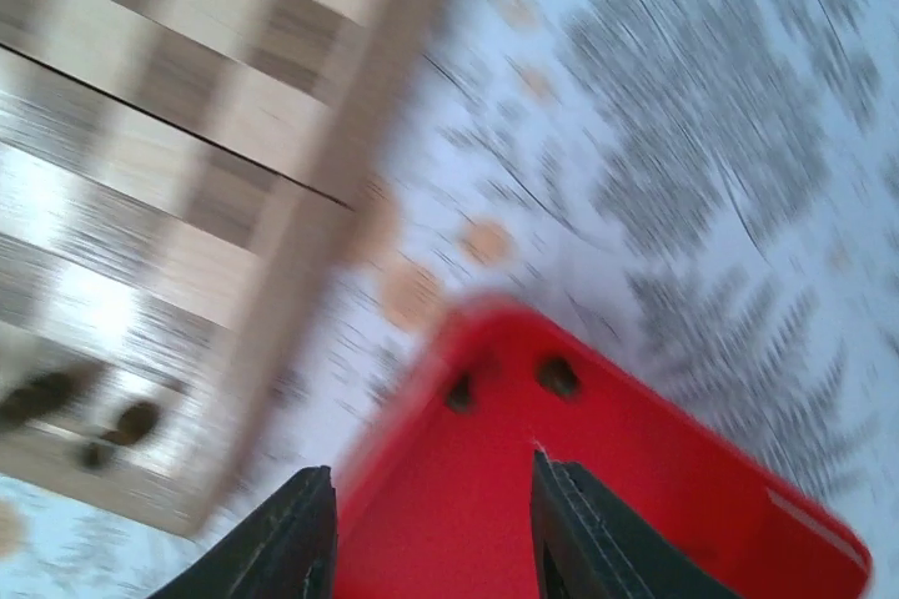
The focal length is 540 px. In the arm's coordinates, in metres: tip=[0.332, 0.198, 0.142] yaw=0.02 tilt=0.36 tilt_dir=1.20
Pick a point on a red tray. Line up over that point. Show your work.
Red tray: pixel (433, 486)
Going straight down, the gripper lands at: (405, 349)
Gap right in the picture ≈ 0.011 m
Gap up in the picture ≈ -0.061 m
Picture right, in the arm's axes = (cos(yaw), sin(yaw)) = (cos(0.02), sin(0.02)) = (1.000, 0.020)
Picture up, in the arm's axes = (-sin(yaw), cos(yaw)) = (-0.020, 1.000)
Move = gap right × picture right + gap up × picture up = 0.011 × (1.000, 0.020) + (-0.061) × (-0.020, 1.000) = (0.012, -0.061) m
Target = tip + move = (0.332, 0.198) + (0.012, -0.061) = (0.344, 0.137) m
Length of the move = √(0.012² + (-0.061)²) = 0.062 m
Already lined up (within 0.02 m)? 0.062 ≥ 0.02, so no
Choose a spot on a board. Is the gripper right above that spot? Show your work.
Board: pixel (142, 134)
Going straight down, the gripper lands at: (405, 349)
Gap right in the picture ≈ -0.090 m
Gap up in the picture ≈ 0.084 m
Picture right, in the arm's axes = (cos(yaw), sin(yaw)) = (cos(0.02), sin(0.02)) = (1.000, 0.020)
Picture up, in the arm's axes = (-sin(yaw), cos(yaw)) = (-0.020, 1.000)
Move = gap right × picture right + gap up × picture up = -0.090 × (1.000, 0.020) + 0.084 × (-0.020, 1.000) = (-0.092, 0.082) m
Target = tip + move = (0.332, 0.198) + (-0.092, 0.082) = (0.240, 0.280) m
Length of the move = √((-0.092)² + 0.082²) = 0.123 m
Lined up (within 0.02 m)? 0.123 ≥ 0.02, so no
